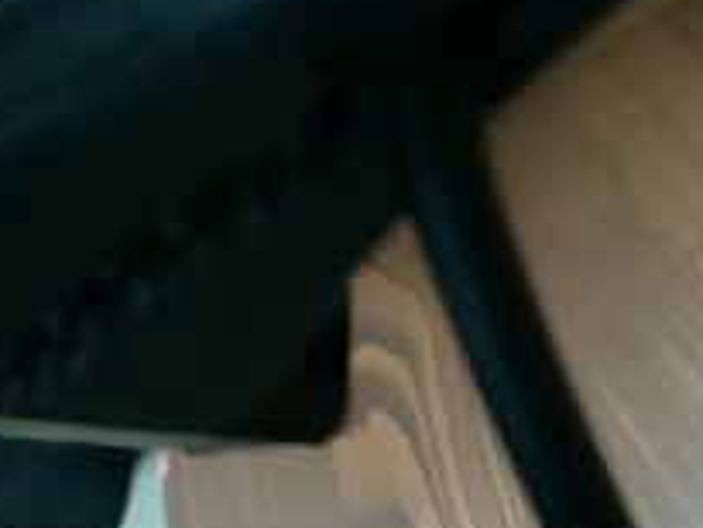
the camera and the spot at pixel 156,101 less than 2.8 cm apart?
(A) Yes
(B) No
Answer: B
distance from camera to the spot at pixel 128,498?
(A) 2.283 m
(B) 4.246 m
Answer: A
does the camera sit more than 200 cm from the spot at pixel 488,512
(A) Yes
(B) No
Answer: B
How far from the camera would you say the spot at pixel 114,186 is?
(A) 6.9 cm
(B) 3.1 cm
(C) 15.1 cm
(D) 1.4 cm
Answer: A
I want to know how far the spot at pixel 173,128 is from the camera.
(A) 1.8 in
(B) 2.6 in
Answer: B
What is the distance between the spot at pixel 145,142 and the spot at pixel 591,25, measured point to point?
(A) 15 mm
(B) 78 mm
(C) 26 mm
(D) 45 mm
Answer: C
